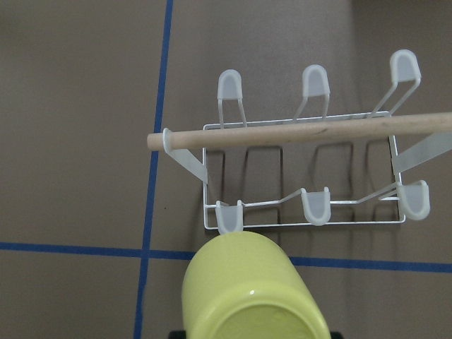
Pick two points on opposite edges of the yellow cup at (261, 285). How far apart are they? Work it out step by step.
True span ≈ 6.1 cm
Edges: (183, 285), (304, 285)
Span in the image = 304 - 183 = 121 px
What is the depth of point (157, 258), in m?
0.40
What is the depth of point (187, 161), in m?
0.30
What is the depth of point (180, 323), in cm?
38.4
